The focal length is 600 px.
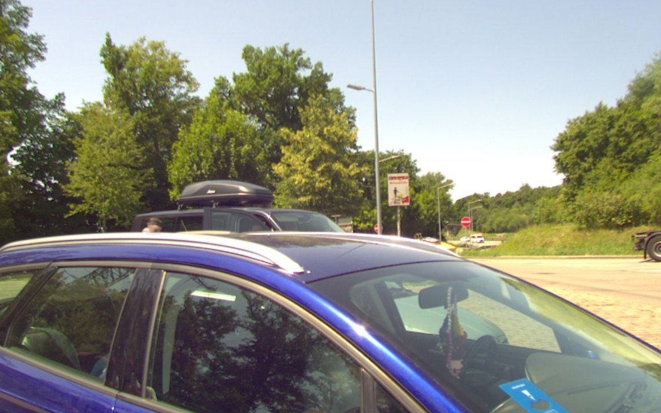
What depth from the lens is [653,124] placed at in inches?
1936

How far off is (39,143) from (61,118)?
544cm

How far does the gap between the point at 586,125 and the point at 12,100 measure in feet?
138

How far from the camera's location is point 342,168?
925 inches

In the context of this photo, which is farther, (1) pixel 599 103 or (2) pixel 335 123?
(1) pixel 599 103

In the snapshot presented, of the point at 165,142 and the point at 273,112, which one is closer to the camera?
the point at 165,142

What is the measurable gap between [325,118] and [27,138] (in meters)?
24.7

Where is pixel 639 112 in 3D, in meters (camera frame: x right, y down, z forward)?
(24.66, -7.30, 50.35)

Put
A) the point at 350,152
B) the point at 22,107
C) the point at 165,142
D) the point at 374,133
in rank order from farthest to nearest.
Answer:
the point at 165,142
the point at 22,107
the point at 374,133
the point at 350,152

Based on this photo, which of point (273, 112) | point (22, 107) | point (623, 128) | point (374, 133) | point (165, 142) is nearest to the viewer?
point (374, 133)

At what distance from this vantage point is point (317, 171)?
946 inches

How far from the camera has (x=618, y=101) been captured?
5171cm

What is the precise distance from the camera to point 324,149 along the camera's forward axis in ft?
78.0

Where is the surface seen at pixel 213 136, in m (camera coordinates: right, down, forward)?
(-6.87, -3.97, 34.59)

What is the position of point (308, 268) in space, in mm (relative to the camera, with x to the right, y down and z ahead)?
(-101, 262, 2572)

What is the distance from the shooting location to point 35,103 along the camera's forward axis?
41630 mm

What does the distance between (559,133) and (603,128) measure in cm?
438

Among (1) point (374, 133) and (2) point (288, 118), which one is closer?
(1) point (374, 133)

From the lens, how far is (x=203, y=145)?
34644mm

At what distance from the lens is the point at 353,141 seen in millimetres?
24426

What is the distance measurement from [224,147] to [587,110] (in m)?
32.2

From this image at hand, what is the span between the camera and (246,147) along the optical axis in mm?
34745

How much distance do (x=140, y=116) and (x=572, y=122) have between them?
120 ft
